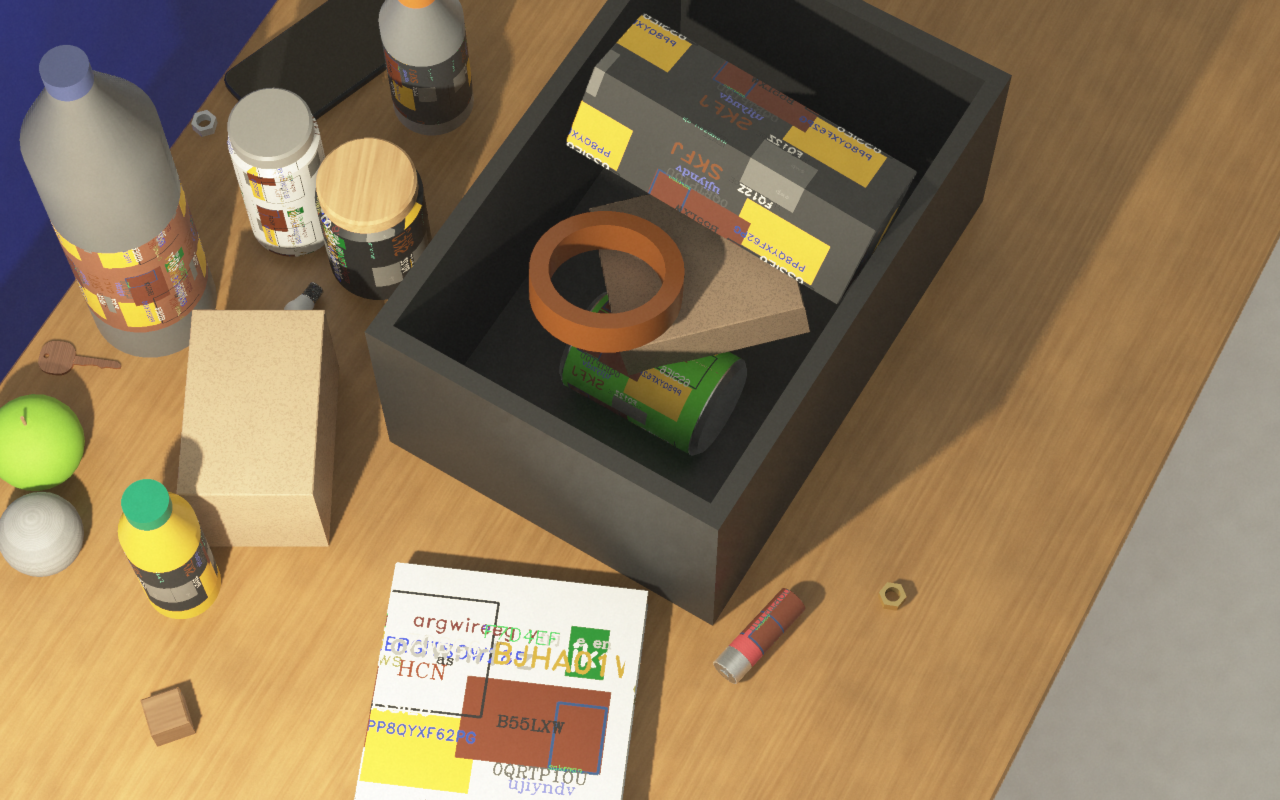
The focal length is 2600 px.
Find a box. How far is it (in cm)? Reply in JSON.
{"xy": [260, 427], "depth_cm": 170.2}
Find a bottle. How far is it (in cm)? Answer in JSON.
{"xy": [167, 550], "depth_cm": 164.6}
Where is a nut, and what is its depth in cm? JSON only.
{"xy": [202, 117], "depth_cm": 190.3}
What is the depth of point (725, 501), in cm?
159.2
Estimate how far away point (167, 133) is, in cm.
239.0
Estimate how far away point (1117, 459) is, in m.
1.79
